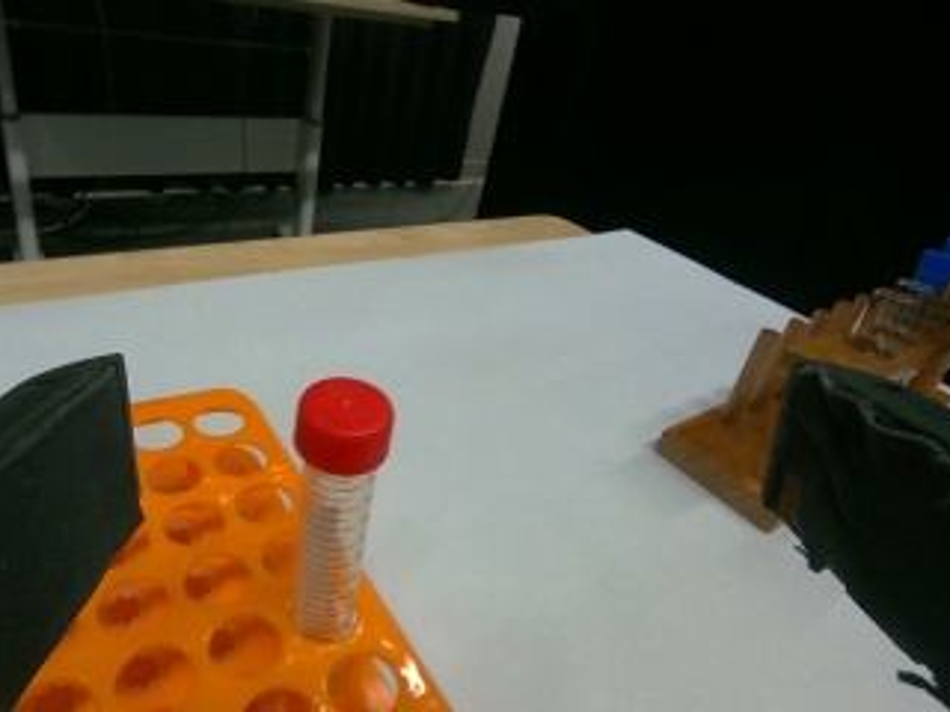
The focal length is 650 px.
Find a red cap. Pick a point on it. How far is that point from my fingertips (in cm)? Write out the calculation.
Where the fingertips would meet: at (444, 399), depth ~ 11.4 cm
Red cap: at (342, 431), depth ~ 13.2 cm
Ahead = object depth - fingertip depth = 13.2 - 11.4 = 1.8 cm
Right of the fingertips ~ -1.9 cm
Down from the fingertips ~ 0.8 cm
Distance = sqrt(ahead**2 + right**2 + down**2) = sqrt(1.8**2 + (-1.9)**2 + 0.8**2) = 2.7 cm
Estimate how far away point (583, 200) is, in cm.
137.9
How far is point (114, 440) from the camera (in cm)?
8.0
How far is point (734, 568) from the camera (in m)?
0.284
